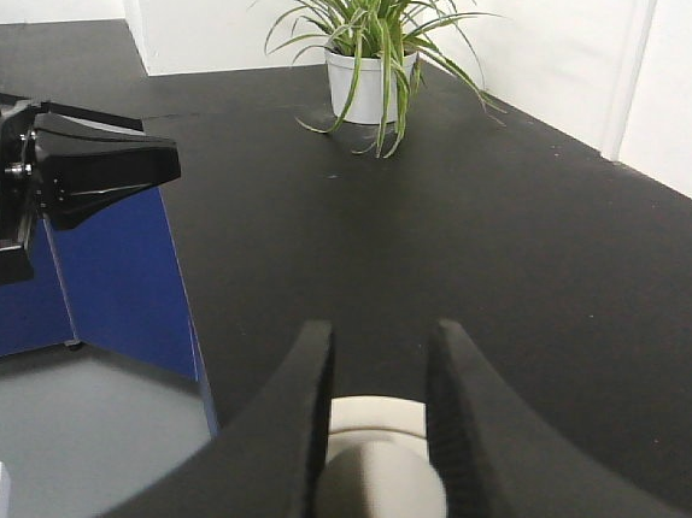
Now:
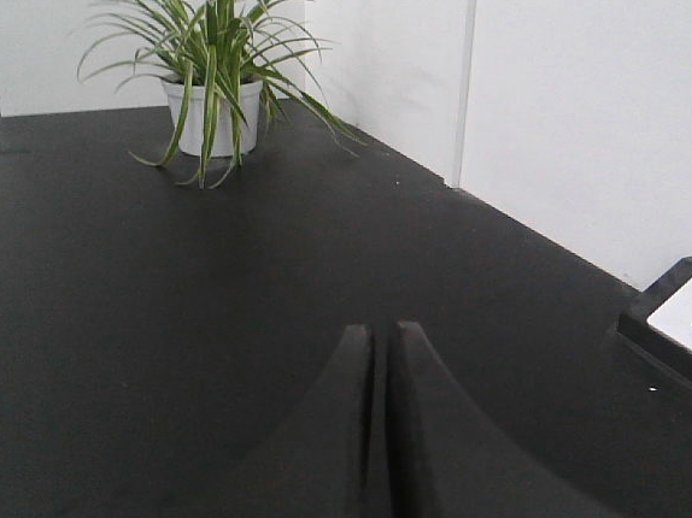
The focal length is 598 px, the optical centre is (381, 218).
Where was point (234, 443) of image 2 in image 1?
[538, 403]
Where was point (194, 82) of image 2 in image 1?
[363, 54]
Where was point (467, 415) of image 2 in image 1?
on the gripper
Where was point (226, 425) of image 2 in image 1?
[523, 387]
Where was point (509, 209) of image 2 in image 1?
[678, 185]
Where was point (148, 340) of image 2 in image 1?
[416, 307]
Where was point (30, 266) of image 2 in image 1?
[276, 234]
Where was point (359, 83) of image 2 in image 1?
[496, 50]
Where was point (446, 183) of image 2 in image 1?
[604, 156]
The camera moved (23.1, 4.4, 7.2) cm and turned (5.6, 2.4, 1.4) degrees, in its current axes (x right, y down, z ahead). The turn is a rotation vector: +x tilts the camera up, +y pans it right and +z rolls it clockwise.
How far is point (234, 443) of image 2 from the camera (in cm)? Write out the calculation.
Same point in image 1: (538, 403)
Lens distortion: small
With the camera's turn undone = (538, 403) rotated by (-5.6, -2.4, -1.4) degrees = (522, 463)
Shift in x = 522 - 234 = 288 px
Pixels from centre = 522 - 381 = 141 px
Depth = (focal length × move right - pixels from centre × move ahead) / shift = (598 × 23.1 - 141 × 7.2) / 288 = (13813.8 - 1015.2) / 288 = 12798.6 / 288 = 44.4 cm
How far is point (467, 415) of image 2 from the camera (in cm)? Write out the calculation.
Same point in image 1: it moves with the camera, so can't triangulate
Estimated depth ≈ 8.7 cm
